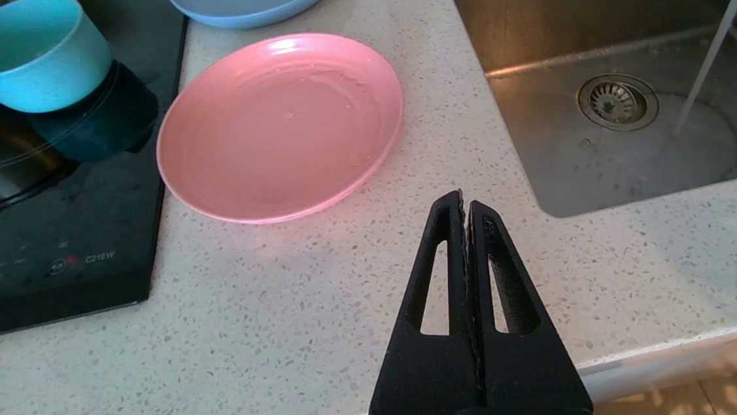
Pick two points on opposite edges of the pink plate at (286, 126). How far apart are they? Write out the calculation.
True size ≈ 19.7 cm
Edge pixels: (162, 175), (399, 83)
Size in pixels = √((399 − 162)² + (175 − 83)²) = 254 px
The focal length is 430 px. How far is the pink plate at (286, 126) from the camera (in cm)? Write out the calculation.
Distance from the camera = focal length × true size / size in pixels = 430 × 19.7 / 254 = 33.4 cm
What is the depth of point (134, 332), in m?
0.290
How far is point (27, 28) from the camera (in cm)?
40.3
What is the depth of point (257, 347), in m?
0.277
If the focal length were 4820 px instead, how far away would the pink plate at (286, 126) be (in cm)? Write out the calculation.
Distance from the camera = focal length × true size / size in pixels = 4820 × 19.7 / 254 = 373.8 cm
